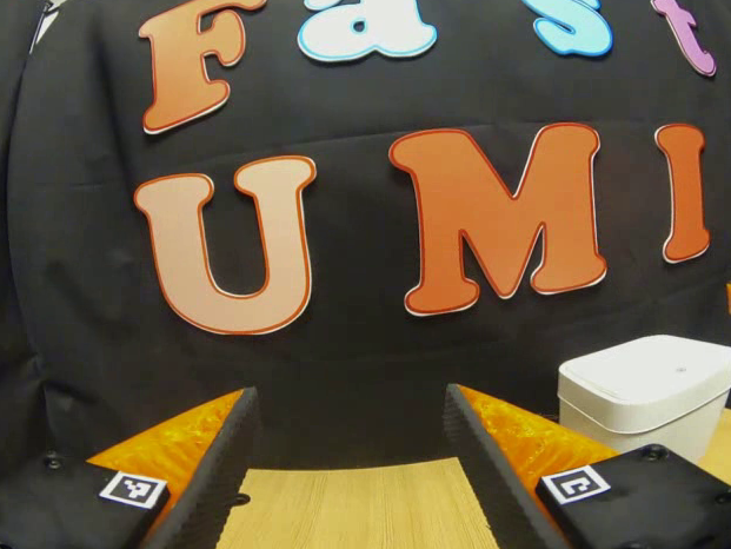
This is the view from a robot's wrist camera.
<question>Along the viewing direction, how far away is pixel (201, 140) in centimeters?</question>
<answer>53.1</answer>
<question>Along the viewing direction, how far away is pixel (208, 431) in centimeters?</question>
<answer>11.3</answer>
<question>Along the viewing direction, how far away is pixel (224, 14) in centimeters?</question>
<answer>49.0</answer>
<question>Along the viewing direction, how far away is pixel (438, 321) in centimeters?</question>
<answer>57.4</answer>
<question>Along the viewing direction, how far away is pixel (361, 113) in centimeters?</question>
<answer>52.6</answer>
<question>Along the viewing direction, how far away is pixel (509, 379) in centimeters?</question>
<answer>60.0</answer>
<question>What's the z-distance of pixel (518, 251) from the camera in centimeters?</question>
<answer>53.7</answer>
